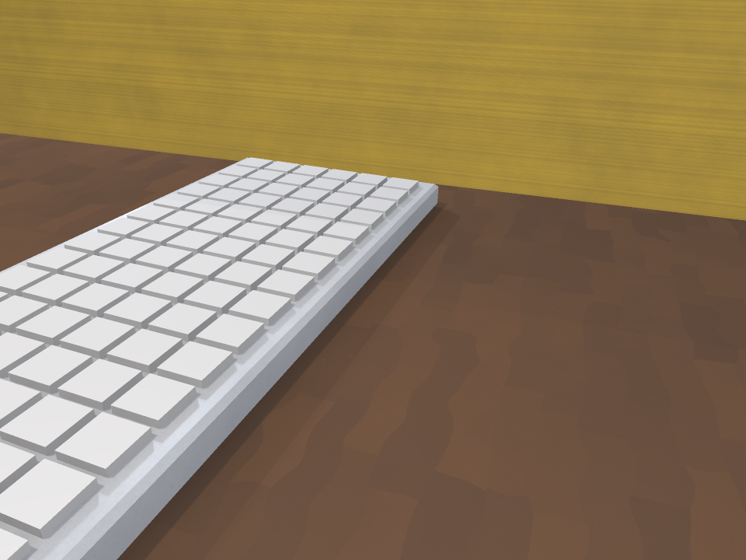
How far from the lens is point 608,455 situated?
0.18 meters

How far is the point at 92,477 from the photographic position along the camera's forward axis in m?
0.14

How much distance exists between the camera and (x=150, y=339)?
19.5 cm

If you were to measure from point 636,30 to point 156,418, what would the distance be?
0.54 meters

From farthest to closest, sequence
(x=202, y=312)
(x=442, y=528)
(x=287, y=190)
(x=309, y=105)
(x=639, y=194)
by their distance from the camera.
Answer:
1. (x=309, y=105)
2. (x=639, y=194)
3. (x=287, y=190)
4. (x=202, y=312)
5. (x=442, y=528)

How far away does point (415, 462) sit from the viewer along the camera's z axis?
0.17 m

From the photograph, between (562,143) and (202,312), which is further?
(562,143)

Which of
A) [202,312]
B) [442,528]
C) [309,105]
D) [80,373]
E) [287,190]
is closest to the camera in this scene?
[442,528]

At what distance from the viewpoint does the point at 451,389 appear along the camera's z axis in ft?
0.67

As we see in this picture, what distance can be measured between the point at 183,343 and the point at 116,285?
0.163 ft

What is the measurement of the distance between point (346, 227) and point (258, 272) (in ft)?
0.19

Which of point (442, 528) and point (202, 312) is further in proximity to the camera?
point (202, 312)

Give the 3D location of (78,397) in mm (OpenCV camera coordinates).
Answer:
(-83, 33, 170)

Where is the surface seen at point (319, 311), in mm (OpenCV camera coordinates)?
(-20, 12, 224)

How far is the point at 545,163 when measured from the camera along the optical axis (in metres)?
0.61

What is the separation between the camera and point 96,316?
0.21 meters

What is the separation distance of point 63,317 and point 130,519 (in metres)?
0.09

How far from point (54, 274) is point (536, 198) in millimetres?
269

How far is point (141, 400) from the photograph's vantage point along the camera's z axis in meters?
0.17

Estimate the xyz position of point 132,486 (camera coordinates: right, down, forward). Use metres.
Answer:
(-0.057, 0.049, 0.144)

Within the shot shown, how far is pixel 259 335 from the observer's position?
0.669ft

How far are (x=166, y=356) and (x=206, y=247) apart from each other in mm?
84
